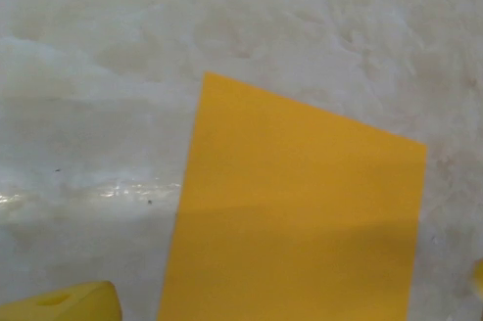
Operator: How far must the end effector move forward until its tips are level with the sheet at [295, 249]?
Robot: approximately 13.5 cm
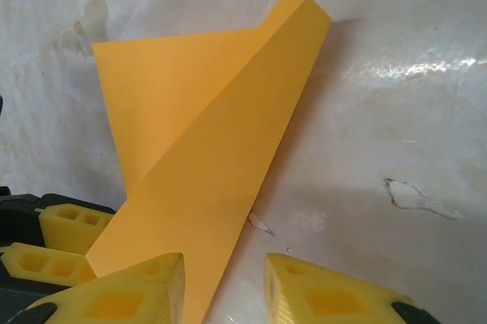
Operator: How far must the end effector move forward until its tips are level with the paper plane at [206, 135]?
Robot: approximately 2.0 cm
